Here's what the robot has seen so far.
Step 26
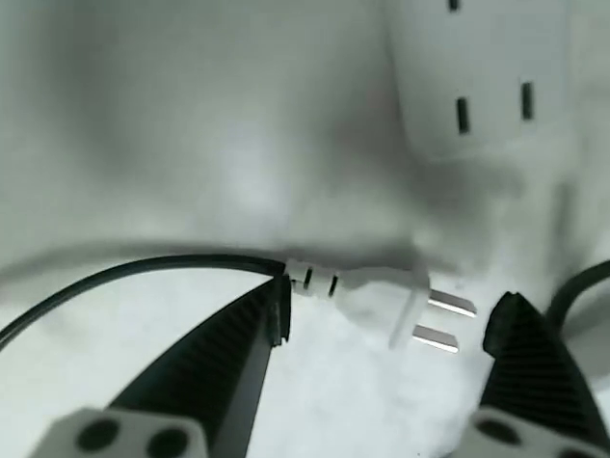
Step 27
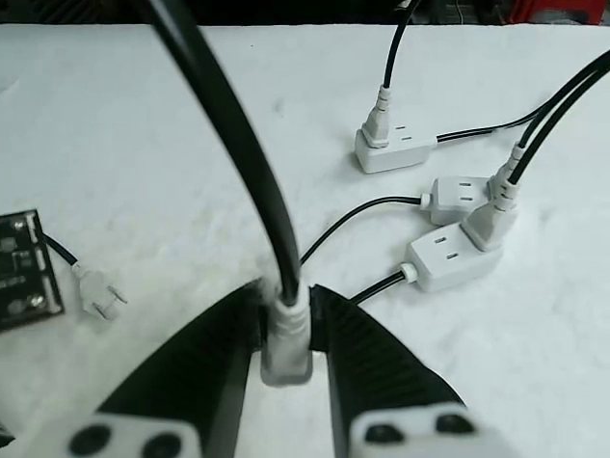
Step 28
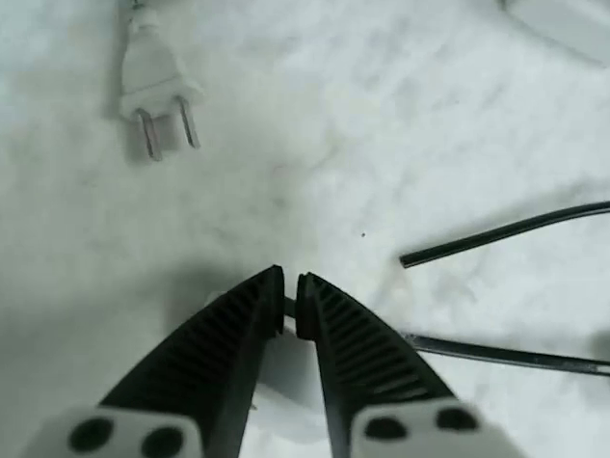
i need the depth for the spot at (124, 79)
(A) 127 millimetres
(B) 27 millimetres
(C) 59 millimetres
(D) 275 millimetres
(A) 127 millimetres
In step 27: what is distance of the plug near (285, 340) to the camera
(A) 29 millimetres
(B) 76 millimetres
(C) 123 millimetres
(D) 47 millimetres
(C) 123 millimetres
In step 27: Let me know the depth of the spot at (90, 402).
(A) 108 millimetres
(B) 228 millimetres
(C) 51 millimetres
(B) 228 millimetres
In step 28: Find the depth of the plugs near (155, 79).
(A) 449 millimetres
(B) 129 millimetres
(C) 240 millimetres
(B) 129 millimetres
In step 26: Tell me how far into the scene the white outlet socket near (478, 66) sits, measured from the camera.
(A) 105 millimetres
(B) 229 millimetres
(A) 105 millimetres
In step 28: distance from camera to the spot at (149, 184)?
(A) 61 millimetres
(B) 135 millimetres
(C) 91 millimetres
(B) 135 millimetres
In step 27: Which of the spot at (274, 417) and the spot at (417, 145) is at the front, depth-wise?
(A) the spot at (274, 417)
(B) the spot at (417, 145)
(A) the spot at (274, 417)
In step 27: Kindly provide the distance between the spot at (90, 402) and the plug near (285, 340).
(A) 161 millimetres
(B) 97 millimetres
(A) 161 millimetres
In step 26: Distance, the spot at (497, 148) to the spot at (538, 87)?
17 millimetres
